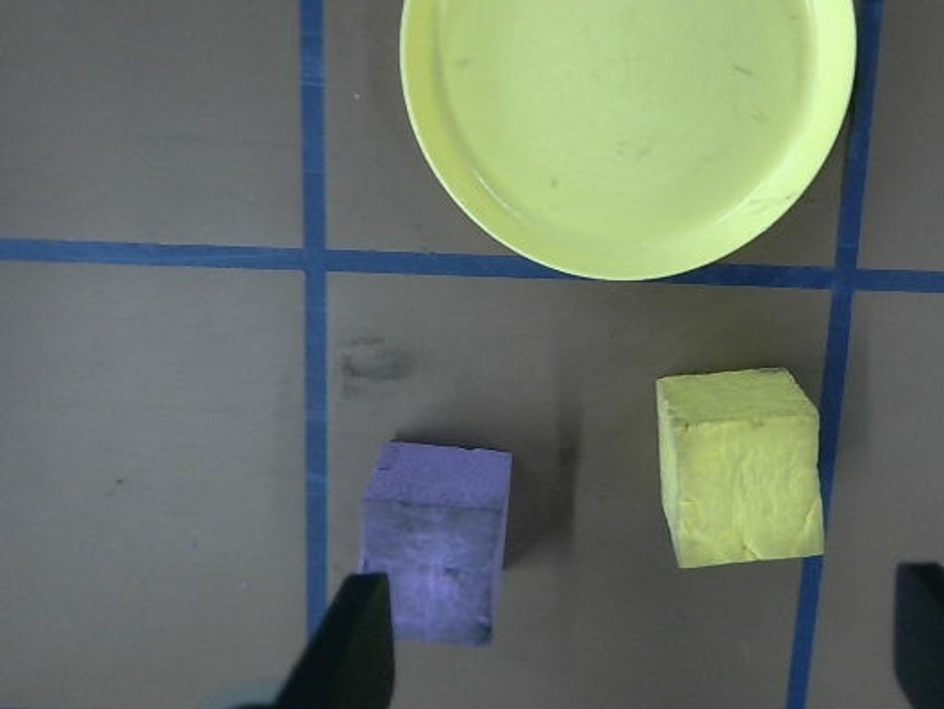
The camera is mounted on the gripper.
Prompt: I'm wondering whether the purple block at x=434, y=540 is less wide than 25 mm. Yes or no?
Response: no

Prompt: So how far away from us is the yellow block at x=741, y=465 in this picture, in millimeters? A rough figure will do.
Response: 329

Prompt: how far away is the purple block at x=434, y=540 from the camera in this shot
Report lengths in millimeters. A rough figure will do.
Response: 334

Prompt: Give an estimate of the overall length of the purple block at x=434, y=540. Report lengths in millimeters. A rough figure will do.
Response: 83

